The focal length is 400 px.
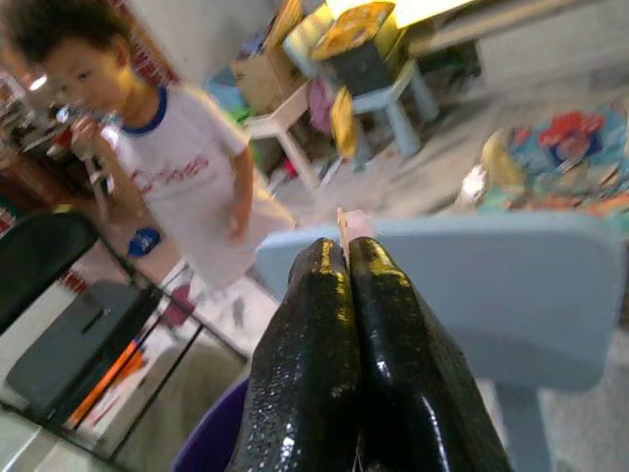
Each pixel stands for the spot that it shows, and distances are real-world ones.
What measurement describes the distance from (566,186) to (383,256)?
100.4 cm

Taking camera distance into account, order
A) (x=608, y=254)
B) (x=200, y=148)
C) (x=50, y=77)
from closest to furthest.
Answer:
(x=608, y=254) < (x=50, y=77) < (x=200, y=148)

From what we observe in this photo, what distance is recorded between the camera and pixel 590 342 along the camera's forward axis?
12.01 inches

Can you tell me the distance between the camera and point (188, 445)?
36.6cm

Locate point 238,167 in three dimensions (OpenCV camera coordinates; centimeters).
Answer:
(-16.6, -13.6, 88.7)

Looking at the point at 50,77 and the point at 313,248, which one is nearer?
the point at 313,248

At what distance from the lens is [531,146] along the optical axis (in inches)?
40.21

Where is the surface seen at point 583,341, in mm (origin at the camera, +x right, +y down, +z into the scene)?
(209, 87, 308)

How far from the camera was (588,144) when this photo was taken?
3.112 feet

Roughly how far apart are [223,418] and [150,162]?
2.003 feet

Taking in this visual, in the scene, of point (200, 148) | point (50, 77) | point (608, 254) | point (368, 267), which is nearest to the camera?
point (368, 267)

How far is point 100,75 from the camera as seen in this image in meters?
0.706

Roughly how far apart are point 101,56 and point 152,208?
1.036 ft

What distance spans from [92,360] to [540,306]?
3.297 feet

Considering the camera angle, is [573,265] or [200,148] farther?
[200,148]

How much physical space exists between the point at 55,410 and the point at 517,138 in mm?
1310

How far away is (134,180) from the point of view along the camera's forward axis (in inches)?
33.52

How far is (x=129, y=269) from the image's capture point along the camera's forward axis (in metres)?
1.091

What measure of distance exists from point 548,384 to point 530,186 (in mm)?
700

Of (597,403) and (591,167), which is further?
(591,167)

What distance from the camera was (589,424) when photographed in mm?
708

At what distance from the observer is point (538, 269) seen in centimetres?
28.4

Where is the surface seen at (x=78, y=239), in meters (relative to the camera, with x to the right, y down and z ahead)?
(-0.583, 0.026, 0.991)
